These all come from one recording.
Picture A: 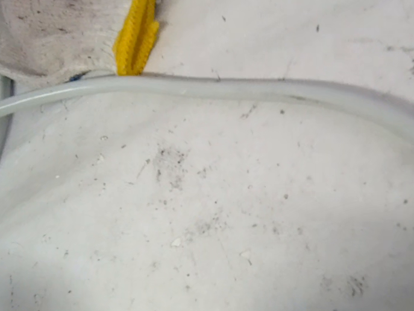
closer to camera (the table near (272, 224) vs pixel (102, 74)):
the table near (272, 224)
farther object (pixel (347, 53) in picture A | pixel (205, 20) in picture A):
pixel (205, 20) in picture A
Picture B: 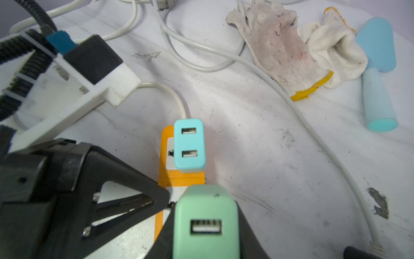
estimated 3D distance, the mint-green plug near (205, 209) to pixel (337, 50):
12.3 in
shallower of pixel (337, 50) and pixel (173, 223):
pixel (173, 223)
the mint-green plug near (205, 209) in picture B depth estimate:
2.3 in
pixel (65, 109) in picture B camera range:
3.8 in
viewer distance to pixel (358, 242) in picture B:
6.4 in
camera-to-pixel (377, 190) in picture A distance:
4.9 in
